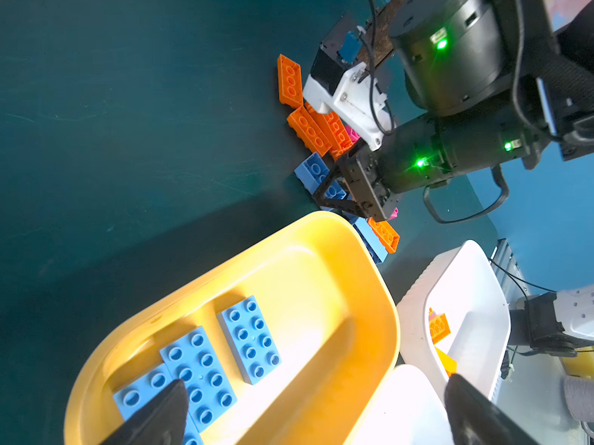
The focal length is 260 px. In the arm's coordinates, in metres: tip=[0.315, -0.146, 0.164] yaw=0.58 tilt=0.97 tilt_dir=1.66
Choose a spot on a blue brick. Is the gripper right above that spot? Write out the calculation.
Blue brick: at (251, 341)
Going straight down, the gripper lands at: (214, 364)
Gap right in the picture ≈ 0.029 m
Gap up in the picture ≈ 0.015 m
Picture right, in the arm's axes = (cos(yaw), sin(yaw)) = (cos(0.58), sin(0.58)) = (0.836, 0.548)
Picture up, in the arm's axes = (-sin(yaw), cos(yaw)) = (-0.548, 0.836)
Move = gap right * picture right + gap up * picture up = 0.029 * (0.836, 0.548) + 0.015 * (-0.548, 0.836) = (0.016, 0.028) m
Target = tip + move = (0.315, -0.146) + (0.016, 0.028) = (0.331, -0.118) m
Distance to move = sqrt(0.016^2 + 0.028^2) = 0.032 m
Lined up (within 0.02 m)? 0.032 >= 0.02, so no
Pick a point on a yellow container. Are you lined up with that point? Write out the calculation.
Yellow container: at (309, 273)
Going straight down, the gripper lands at: (214, 364)
Gap right in the picture ≈ 0.100 m
Gap up in the picture ≈ 0.082 m
Picture right, in the arm's axes = (cos(yaw), sin(yaw)) = (cos(0.58), sin(0.58)) = (0.836, 0.548)
Picture up, in the arm's axes = (-sin(yaw), cos(yaw)) = (-0.548, 0.836)
Move = gap right * picture right + gap up * picture up = 0.100 * (0.836, 0.548) + 0.082 * (-0.548, 0.836) = (0.039, 0.123) m
Target = tip + move = (0.315, -0.146) + (0.039, 0.123) = (0.354, -0.023) m
Distance to move = sqrt(0.039^2 + 0.123^2) = 0.129 m
Lined up (within 0.02 m)? 0.129 >= 0.02, so no
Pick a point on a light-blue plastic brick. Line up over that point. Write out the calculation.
Light-blue plastic brick: at (137, 393)
Going straight down, the gripper lands at: (214, 364)
Gap right in the picture ≈ -0.047 m
Gap up in the picture ≈ -0.013 m
Picture right, in the arm's axes = (cos(yaw), sin(yaw)) = (cos(0.58), sin(0.58)) = (0.836, 0.548)
Picture up, in the arm's axes = (-sin(yaw), cos(yaw)) = (-0.548, 0.836)
Move = gap right * picture right + gap up * picture up = -0.047 * (0.836, 0.548) + (-0.013) * (-0.548, 0.836) = (-0.032, -0.037) m
Target = tip + move = (0.315, -0.146) + (-0.032, -0.037) = (0.283, -0.183) m
Distance to move = sqrt((-0.032)^2 + (-0.037)^2) = 0.049 m
Lined up already (within 0.02 m)? 0.049 >= 0.02, so no
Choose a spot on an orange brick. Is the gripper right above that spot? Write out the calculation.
Orange brick: at (289, 69)
Going straight down, the gripper lands at: (214, 364)
Gap right in the picture ≈ 0.057 m
Gap up in the picture ≈ 0.335 m
Picture right, in the arm's axes = (cos(yaw), sin(yaw)) = (cos(0.58), sin(0.58)) = (0.836, 0.548)
Picture up, in the arm's axes = (-sin(yaw), cos(yaw)) = (-0.548, 0.836)
Move = gap right * picture right + gap up * picture up = 0.057 * (0.836, 0.548) + 0.335 * (-0.548, 0.836) = (-0.136, 0.311) m
Target = tip + move = (0.315, -0.146) + (-0.136, 0.311) = (0.179, 0.165) m
Distance to move = sqrt((-0.136)^2 + 0.311^2) = 0.339 m
Lined up (within 0.02 m)? 0.339 >= 0.02, so no
